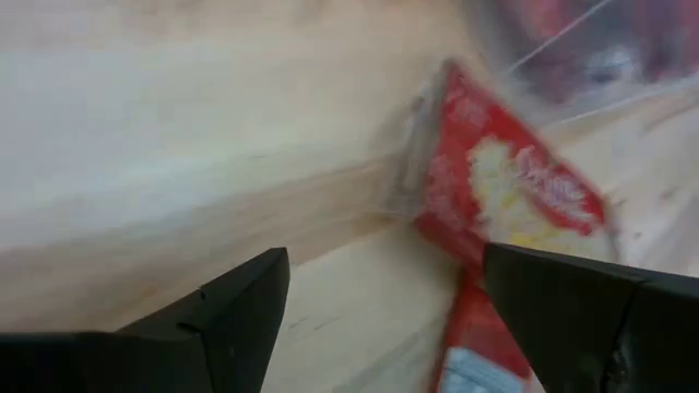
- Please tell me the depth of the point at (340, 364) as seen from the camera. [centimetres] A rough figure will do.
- 13cm.
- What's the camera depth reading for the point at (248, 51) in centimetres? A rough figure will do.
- 15cm.
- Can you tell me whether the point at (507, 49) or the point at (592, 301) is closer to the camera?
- The point at (592, 301).
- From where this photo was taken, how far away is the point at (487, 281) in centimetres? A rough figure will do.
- 10cm.
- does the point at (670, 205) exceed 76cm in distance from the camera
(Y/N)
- N.
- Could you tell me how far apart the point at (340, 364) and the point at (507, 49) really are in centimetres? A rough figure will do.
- 19cm.
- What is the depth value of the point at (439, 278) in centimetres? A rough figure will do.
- 17cm.
